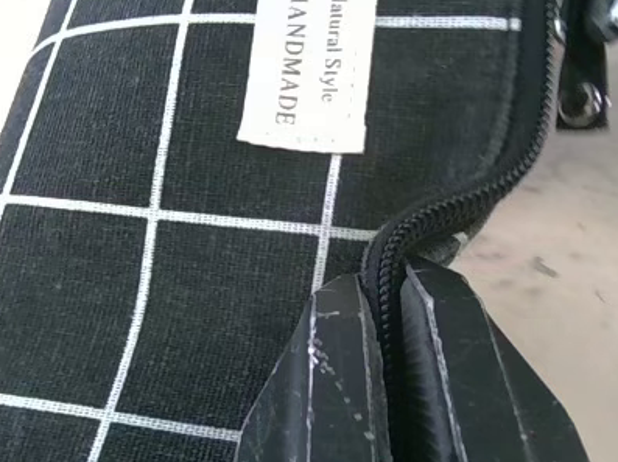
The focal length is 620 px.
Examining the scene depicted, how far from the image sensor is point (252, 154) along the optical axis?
4.52 inches

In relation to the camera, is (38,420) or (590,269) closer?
(38,420)

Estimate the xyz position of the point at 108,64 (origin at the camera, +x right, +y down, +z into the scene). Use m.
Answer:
(-0.042, -0.035, 0.132)

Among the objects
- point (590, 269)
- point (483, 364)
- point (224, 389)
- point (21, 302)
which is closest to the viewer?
point (483, 364)

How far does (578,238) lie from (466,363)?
11.8cm

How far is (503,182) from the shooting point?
107 mm

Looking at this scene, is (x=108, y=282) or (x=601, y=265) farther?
(x=601, y=265)

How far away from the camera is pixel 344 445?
5.8 centimetres

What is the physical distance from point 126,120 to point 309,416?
0.083 m

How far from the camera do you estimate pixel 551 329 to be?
0.152m

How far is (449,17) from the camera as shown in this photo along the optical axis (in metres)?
0.116

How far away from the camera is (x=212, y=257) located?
0.111m

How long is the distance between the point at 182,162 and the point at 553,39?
7.2 centimetres

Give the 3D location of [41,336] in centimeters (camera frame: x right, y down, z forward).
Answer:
(-5.3, 2.1, 12.1)

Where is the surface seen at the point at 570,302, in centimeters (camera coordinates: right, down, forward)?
(6.8, 1.9, 15.6)

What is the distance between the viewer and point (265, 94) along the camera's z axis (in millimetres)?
118

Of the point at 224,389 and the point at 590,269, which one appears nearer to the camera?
the point at 224,389

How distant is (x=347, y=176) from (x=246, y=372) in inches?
1.56

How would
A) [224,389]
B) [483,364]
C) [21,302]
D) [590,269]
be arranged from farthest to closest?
[590,269]
[21,302]
[224,389]
[483,364]

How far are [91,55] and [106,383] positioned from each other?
0.232 ft

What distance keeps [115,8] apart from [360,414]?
0.377 feet

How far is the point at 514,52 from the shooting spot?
0.112 meters

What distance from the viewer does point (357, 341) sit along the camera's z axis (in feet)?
0.232
